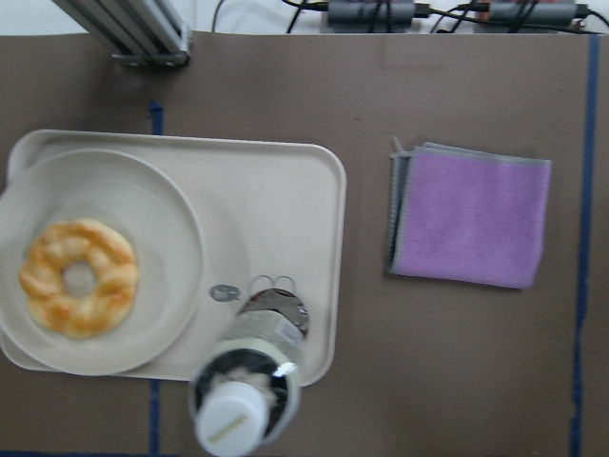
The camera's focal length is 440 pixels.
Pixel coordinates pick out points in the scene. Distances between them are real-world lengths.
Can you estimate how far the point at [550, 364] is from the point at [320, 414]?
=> 8.6 in.
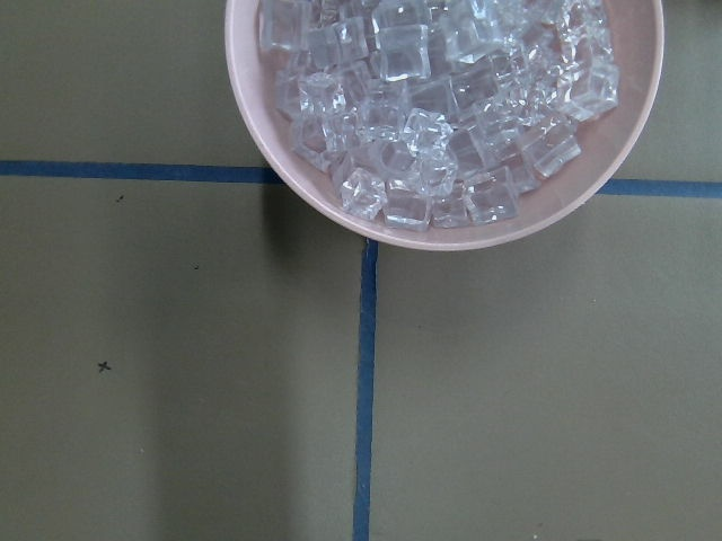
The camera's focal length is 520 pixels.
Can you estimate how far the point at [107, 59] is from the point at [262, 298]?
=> 7.2 in.
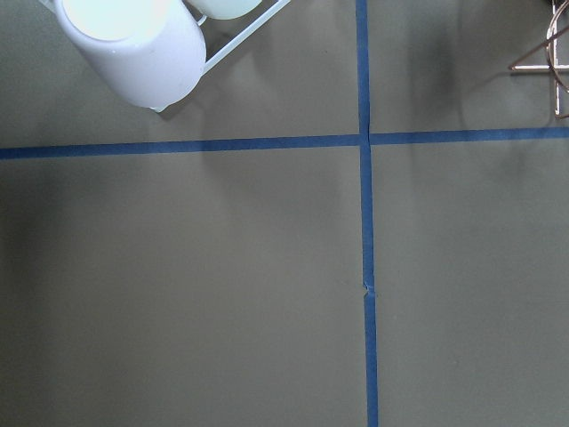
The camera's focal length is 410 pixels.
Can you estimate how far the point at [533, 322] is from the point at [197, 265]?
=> 12.1 in.
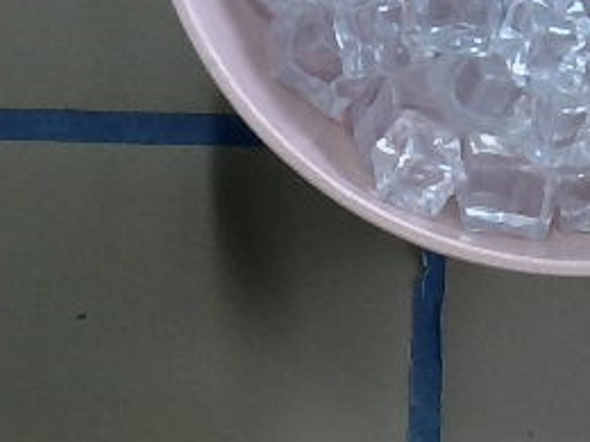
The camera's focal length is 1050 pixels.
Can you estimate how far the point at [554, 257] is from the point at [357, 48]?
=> 3.2 in.
